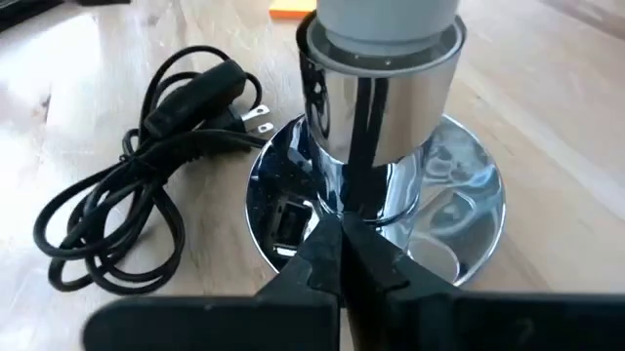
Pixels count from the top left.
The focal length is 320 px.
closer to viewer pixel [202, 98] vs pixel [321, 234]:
pixel [321, 234]
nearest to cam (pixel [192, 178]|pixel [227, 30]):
pixel [192, 178]
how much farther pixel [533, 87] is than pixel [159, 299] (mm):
113
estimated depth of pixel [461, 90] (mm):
158
